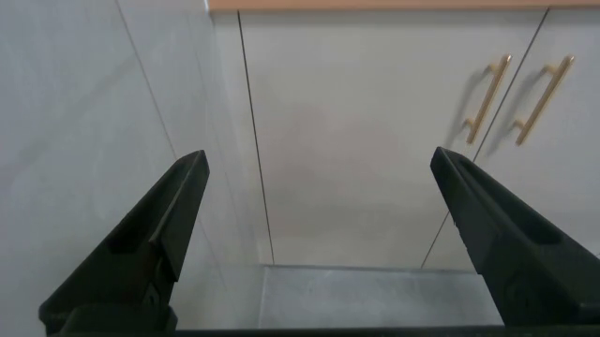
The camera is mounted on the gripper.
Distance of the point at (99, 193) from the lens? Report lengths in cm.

20.8

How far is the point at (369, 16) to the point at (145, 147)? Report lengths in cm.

27.4

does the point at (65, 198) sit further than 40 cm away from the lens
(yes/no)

no

